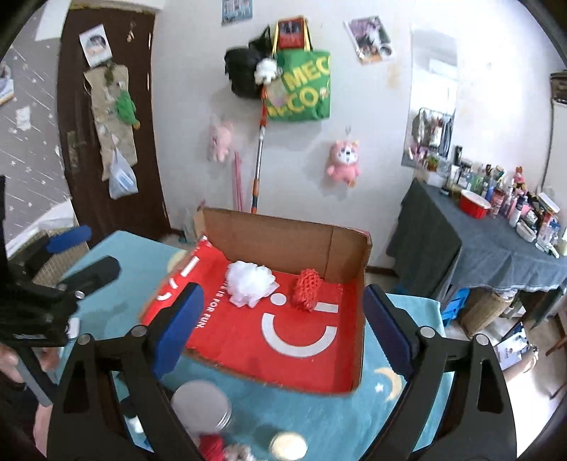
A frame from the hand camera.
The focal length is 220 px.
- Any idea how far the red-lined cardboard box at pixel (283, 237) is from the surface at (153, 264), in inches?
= 13.8
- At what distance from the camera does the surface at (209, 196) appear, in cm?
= 156.7
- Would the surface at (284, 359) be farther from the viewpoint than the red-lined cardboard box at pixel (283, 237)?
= nope
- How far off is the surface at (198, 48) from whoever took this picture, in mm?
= 1002
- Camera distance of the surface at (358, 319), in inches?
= 13.2
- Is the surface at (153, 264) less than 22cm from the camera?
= nope
